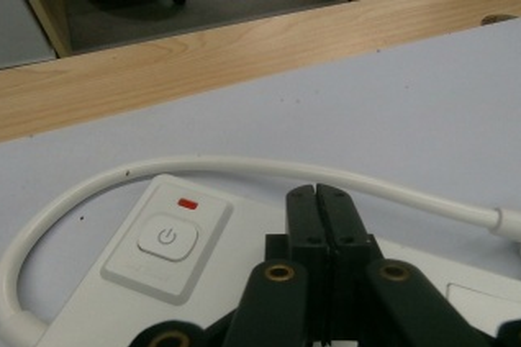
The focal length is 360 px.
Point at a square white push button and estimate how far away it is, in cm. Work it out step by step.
Position in the image: (169, 233)
Endpoints: (143, 229), (191, 246)
Span in pixels = sqrt((191 - 143)^2 + (246 - 229)^2) = 51 px
True span ≈ 1.7 cm
Distance = focal length * true span / span in pixels = 360 * 1.7 / 51 = 12.0 cm
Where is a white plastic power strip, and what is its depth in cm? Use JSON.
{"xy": [141, 290], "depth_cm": 10.5}
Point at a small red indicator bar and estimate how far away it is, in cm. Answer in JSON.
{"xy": [187, 203], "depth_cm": 12.1}
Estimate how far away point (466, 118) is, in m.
0.191
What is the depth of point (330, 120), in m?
0.186
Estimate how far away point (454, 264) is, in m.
0.113
